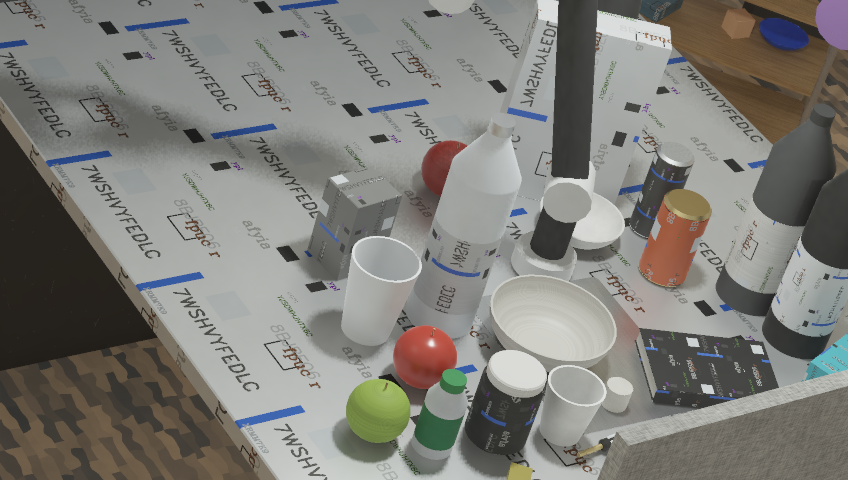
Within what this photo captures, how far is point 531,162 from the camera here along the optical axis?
341.6cm

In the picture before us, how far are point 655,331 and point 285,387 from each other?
0.522 m

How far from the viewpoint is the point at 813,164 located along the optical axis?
3.229 metres

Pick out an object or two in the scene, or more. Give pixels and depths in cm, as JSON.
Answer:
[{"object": "can", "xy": [660, 183], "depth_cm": 339.0}, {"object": "box", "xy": [351, 217], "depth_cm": 314.9}]

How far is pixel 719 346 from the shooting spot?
3.260m

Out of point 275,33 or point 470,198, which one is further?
point 275,33

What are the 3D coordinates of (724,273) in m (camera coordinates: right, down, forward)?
(0.402, 0.045, 3.372)

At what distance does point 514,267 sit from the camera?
330.9 centimetres

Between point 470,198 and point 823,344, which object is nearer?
point 470,198

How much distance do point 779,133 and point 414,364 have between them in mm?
2222

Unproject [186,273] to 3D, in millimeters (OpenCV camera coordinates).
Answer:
(-296, 42, 3141)

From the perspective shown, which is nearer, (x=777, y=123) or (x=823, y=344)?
(x=823, y=344)

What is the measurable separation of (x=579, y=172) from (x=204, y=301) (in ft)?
1.662

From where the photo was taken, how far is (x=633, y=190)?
3.532m

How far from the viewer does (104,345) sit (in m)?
4.092

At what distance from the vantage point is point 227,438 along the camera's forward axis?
4003 millimetres

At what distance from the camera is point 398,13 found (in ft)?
12.277

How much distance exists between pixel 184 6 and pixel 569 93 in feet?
2.367
